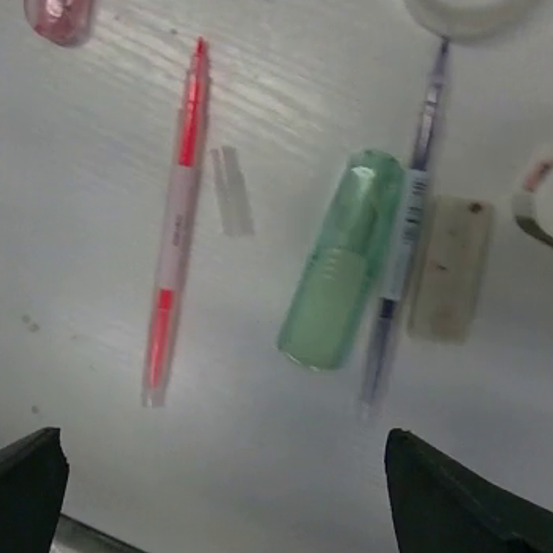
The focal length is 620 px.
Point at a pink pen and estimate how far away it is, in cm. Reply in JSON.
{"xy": [182, 190], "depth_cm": 24.3}
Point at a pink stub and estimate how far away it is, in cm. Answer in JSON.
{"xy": [60, 16], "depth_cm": 22.7}
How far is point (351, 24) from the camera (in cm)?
21.9
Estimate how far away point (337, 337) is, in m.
0.242
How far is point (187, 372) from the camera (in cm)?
26.6
